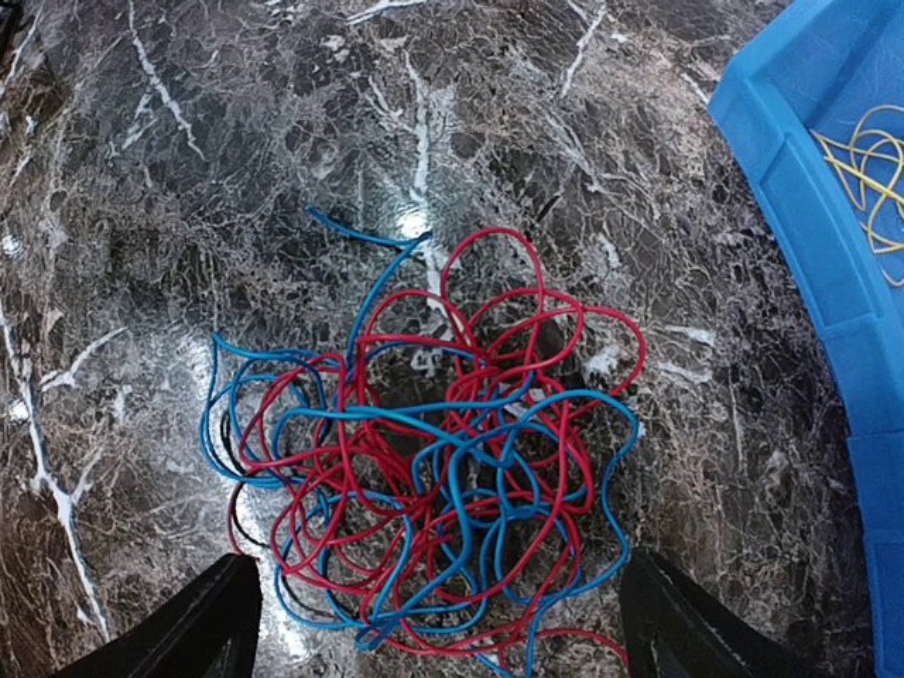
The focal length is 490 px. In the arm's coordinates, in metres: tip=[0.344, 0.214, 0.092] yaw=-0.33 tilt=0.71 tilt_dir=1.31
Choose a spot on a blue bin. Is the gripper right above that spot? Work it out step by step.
Blue bin: at (814, 81)
Spot straight below the gripper: (453, 538)
Gap right in the image ≈ 0.160 m
Gap up in the image ≈ 0.170 m
Image right, in the arm's axes = (cos(yaw), sin(yaw)) = (cos(-0.33), sin(-0.33)) = (0.946, -0.324)
Image up, in the arm's axes = (-sin(yaw), cos(yaw)) = (0.324, 0.946)
Move = gap right × image right + gap up × image up = 0.160 × (0.946, -0.324) + 0.170 × (0.324, 0.946) = (0.206, 0.109) m
New position = tip + move = (0.344, 0.214) + (0.206, 0.109) = (0.550, 0.323) m
Length of the move = √(0.206² + 0.109²) = 0.233 m
Lined up (within 0.02 m)? 0.233 ≥ 0.02, so no
